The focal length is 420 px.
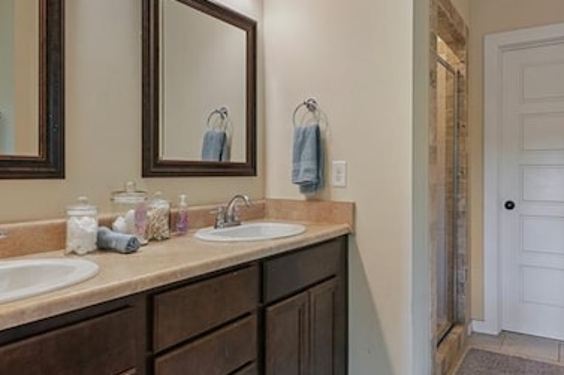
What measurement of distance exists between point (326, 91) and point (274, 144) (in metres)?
0.42

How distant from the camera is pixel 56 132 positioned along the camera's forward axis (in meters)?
1.53

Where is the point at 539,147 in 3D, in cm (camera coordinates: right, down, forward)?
(178, -28, 265)

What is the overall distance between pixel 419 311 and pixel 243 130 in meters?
1.26

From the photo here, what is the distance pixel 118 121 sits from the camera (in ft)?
5.64

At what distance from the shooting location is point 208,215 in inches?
78.8

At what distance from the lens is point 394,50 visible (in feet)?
6.06

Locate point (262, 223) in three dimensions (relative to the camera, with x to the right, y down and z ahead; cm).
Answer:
(-8, 17, 210)

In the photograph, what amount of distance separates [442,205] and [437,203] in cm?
25

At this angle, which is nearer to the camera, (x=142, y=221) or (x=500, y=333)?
(x=142, y=221)

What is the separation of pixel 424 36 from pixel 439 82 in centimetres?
72

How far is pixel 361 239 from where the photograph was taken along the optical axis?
6.55ft

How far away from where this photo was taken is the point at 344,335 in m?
2.03

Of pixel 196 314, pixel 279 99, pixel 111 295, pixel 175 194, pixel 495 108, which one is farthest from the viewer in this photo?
pixel 495 108

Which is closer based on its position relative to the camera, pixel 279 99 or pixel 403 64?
pixel 403 64

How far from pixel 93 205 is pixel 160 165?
0.32 meters

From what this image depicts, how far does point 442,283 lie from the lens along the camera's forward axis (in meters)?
2.56

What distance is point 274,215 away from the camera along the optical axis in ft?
7.47

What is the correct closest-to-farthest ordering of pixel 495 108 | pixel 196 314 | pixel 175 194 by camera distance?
pixel 196 314 → pixel 175 194 → pixel 495 108

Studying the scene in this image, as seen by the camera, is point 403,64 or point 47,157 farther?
point 403,64

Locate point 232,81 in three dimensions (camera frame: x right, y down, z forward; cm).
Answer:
(-24, -54, 215)

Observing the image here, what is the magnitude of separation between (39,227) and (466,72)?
259cm

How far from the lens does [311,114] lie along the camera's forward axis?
7.04 ft
